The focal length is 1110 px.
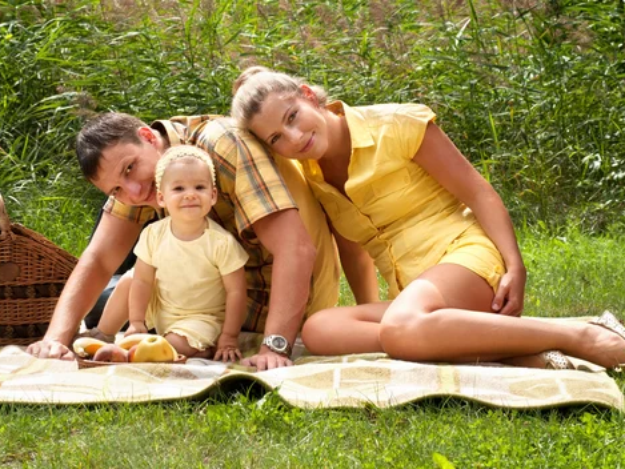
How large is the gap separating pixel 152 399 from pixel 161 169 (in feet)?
3.13

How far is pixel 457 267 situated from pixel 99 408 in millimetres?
1291

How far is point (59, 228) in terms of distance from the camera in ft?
19.8

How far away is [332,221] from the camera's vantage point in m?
4.02

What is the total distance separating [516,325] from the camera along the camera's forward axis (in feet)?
11.1

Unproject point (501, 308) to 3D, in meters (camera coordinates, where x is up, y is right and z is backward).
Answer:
(-0.24, 0.62, -3.68)

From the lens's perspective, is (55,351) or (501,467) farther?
(55,351)

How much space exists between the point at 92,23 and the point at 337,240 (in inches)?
137

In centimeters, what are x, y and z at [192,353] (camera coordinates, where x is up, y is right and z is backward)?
(-40, -41, -376)

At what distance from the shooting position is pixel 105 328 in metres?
4.22

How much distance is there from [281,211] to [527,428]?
1293mm

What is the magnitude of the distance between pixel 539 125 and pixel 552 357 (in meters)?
3.36

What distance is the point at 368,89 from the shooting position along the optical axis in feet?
22.0

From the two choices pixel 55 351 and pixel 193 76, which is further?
pixel 193 76

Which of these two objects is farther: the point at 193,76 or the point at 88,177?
the point at 193,76

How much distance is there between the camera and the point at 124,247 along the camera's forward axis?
411cm

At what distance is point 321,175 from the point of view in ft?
13.1

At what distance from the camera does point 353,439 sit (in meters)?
2.63

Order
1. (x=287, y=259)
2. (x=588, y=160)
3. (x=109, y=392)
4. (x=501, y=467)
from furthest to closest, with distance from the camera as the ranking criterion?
(x=588, y=160), (x=287, y=259), (x=109, y=392), (x=501, y=467)

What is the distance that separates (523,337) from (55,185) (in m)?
3.74

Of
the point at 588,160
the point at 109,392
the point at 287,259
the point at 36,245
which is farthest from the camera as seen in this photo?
the point at 588,160

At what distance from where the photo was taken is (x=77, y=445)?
2.58 metres

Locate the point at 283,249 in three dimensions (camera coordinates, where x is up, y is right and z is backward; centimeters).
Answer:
(-5, -10, -363)
